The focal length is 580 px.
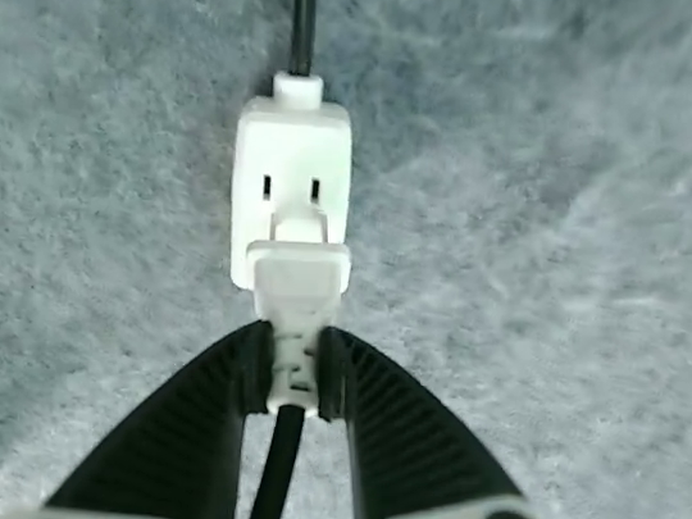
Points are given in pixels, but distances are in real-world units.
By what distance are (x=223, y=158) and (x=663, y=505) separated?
235 mm

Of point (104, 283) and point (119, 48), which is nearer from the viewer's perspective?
point (119, 48)

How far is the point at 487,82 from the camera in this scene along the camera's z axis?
16.6 centimetres

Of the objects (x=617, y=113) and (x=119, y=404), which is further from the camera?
(x=119, y=404)

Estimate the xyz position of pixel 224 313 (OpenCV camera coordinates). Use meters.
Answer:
(-0.041, 0.018, 0.197)

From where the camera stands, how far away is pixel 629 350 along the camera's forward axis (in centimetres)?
21.8

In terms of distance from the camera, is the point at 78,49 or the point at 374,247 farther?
the point at 374,247

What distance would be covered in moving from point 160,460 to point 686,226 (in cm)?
18.1

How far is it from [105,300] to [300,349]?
9.7 cm

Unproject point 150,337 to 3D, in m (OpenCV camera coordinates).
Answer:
(-0.067, 0.027, 0.202)

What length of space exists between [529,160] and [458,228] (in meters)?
0.030

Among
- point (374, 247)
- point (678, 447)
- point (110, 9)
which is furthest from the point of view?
point (678, 447)

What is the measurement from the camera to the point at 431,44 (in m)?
0.159

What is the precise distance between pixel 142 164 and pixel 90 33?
1.48 inches

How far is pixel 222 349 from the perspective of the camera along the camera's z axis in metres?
0.119

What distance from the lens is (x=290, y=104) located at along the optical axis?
14.2cm

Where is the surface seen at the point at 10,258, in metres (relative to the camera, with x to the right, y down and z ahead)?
(-0.107, -0.001, 0.187)

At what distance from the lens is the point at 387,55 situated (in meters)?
0.160

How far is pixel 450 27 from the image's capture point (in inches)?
6.20

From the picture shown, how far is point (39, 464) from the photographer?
23.4 cm

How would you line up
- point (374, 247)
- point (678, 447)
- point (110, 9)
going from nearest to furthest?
point (110, 9) < point (374, 247) < point (678, 447)

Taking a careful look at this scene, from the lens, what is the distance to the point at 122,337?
20.2 centimetres

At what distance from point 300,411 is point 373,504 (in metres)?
0.040
